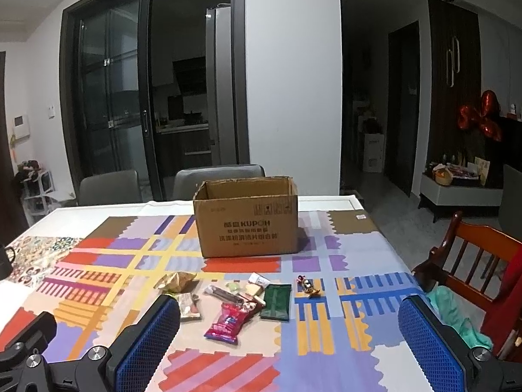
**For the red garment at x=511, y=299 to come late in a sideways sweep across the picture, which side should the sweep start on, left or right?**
left

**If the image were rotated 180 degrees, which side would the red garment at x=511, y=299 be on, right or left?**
left

